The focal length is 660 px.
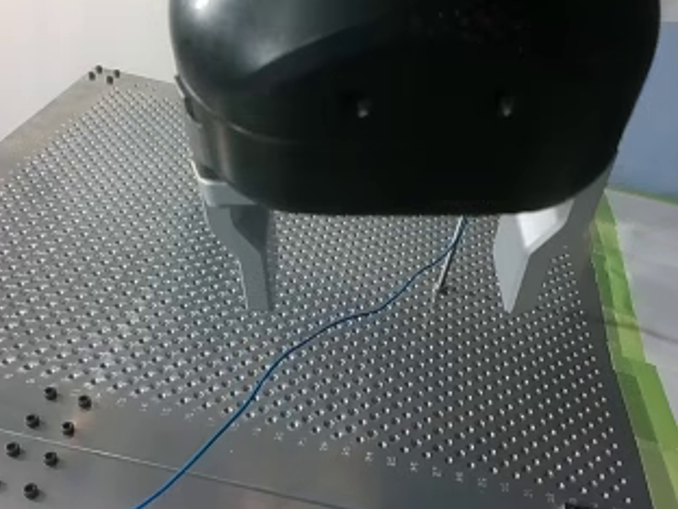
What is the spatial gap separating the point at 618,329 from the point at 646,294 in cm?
10.9

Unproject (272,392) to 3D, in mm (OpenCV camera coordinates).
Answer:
(-61, 128, 606)

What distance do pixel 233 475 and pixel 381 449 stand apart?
0.13 metres

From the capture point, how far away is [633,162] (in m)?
1.25

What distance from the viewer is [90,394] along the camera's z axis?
569 millimetres

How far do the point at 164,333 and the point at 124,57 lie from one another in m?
1.15

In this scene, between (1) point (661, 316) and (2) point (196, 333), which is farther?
(1) point (661, 316)

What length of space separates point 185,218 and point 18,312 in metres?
0.23

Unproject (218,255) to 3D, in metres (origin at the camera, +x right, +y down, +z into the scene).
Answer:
(-0.139, 0.001, 0.758)

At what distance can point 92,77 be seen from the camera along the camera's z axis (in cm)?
107.6

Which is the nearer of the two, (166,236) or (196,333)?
(196,333)

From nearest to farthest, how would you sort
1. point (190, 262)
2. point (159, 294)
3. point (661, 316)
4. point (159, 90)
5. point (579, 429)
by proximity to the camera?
point (579, 429) → point (159, 294) → point (190, 262) → point (661, 316) → point (159, 90)

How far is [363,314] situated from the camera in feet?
2.36

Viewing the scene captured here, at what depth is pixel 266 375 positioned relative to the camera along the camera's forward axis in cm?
60.6

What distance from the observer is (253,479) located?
529 millimetres

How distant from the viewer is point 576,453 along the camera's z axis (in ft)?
2.00

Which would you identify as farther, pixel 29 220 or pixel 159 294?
pixel 29 220

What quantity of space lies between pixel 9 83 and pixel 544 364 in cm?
153.9

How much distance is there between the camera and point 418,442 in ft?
1.93

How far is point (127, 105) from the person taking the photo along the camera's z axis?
1.02 meters

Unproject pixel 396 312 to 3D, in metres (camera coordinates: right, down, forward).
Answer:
(0.064, 0.064, 0.731)

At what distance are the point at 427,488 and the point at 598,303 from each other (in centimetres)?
38.2

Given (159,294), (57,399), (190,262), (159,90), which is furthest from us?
(159,90)
